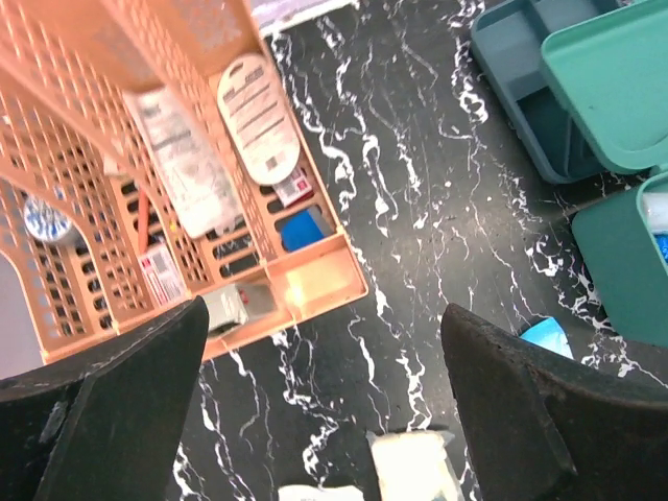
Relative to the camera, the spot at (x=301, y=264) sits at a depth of 46.9 cm.
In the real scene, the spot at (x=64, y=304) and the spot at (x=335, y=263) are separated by 30.9 cm, point to point.
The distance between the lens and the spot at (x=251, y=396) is 47.0 cm.
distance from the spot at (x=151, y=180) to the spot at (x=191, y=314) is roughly 33.6 cm
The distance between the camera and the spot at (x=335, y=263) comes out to 47.1 cm.
